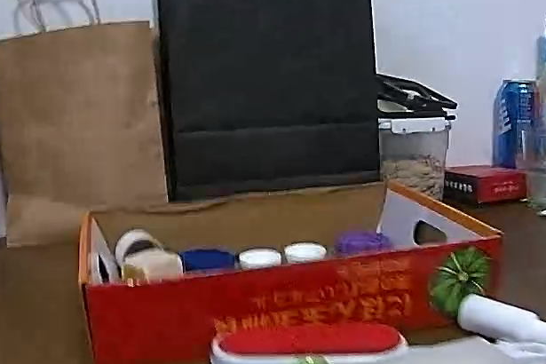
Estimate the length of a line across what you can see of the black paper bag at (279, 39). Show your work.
Actual size ≈ 26.1 cm
Opposite edges: (159, 49), (373, 33)
Size in pixels = sqrt((373 - 159)^2 + (49 - 33)^2) = 215 px
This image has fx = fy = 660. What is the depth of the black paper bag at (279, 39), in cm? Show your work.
Distance = focal length * actual size / size in pixels = 660 * 26.1 / 215 = 80.1 cm
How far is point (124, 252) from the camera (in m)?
0.65
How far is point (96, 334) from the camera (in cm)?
45.8
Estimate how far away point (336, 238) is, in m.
0.71
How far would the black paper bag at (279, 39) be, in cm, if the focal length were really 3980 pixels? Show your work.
Distance = focal length * actual size / size in pixels = 3980 * 26.1 / 215 = 483.2 cm
